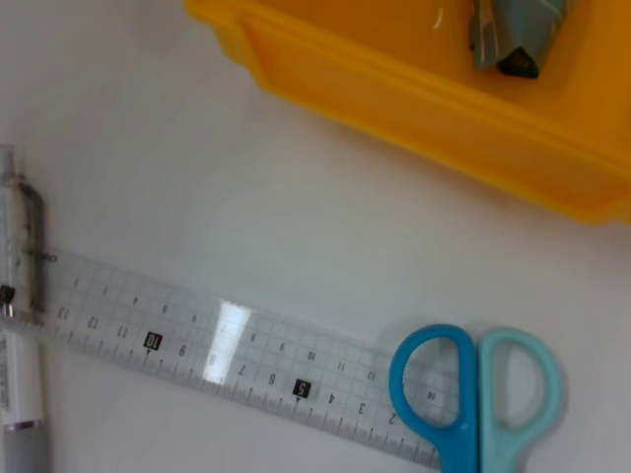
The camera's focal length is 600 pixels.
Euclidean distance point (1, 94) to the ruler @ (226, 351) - 127 millimetres.
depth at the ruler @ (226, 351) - 191 millimetres.
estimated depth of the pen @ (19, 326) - 192 millimetres.
